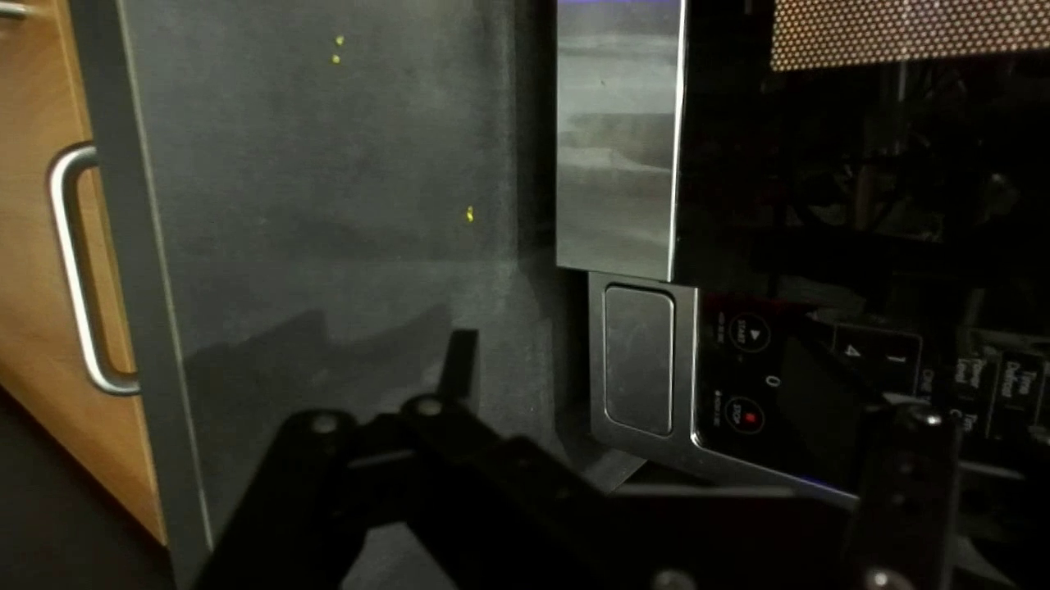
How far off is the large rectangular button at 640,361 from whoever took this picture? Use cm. About 26.7 centimetres.
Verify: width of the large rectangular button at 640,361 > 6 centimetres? No.
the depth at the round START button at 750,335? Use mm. About 237 millimetres.
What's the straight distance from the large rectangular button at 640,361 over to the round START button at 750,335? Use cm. About 5.0 centimetres.
